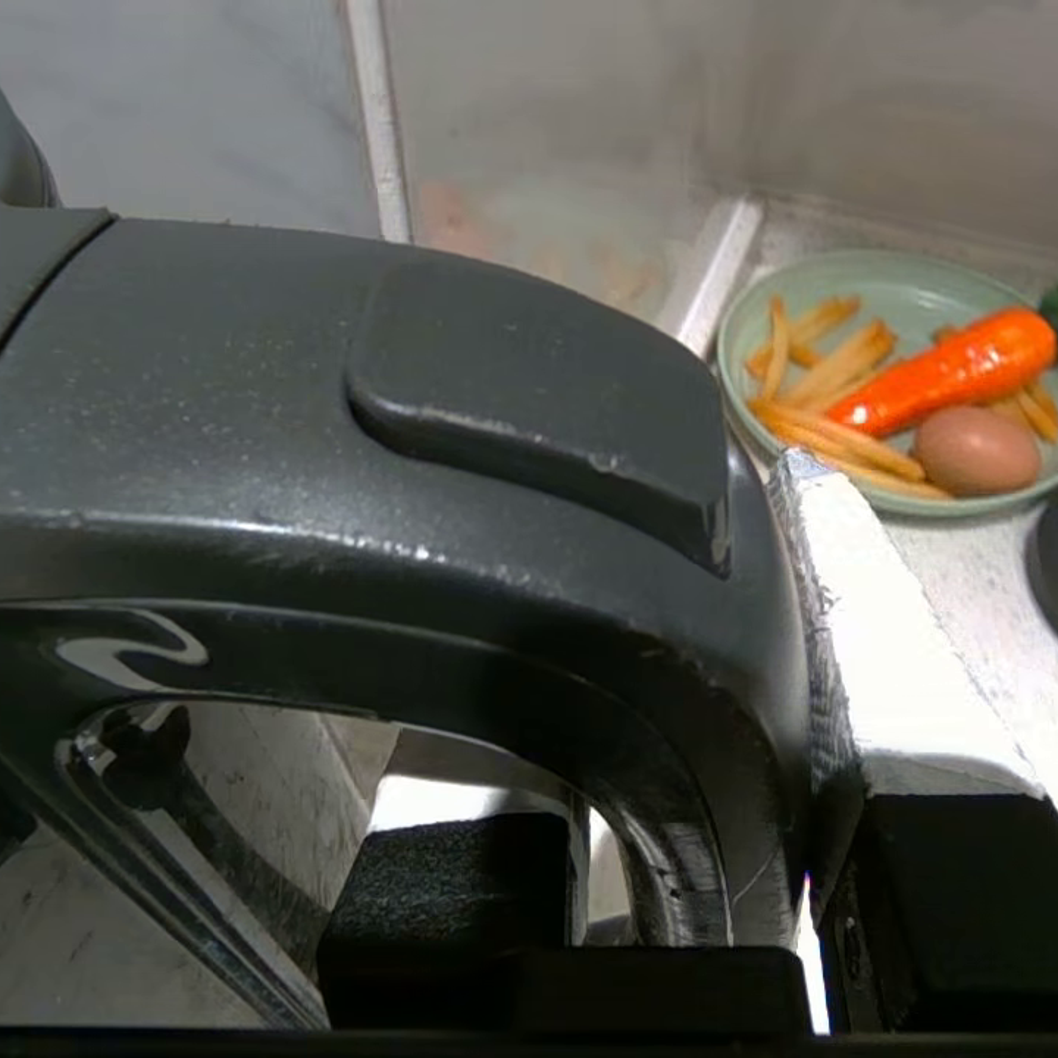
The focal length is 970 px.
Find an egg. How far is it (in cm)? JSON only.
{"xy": [977, 453], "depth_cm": 45.0}
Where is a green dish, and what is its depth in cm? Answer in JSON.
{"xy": [919, 291], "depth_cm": 55.8}
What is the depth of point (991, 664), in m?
0.42
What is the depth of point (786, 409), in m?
0.48
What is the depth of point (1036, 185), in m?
0.52
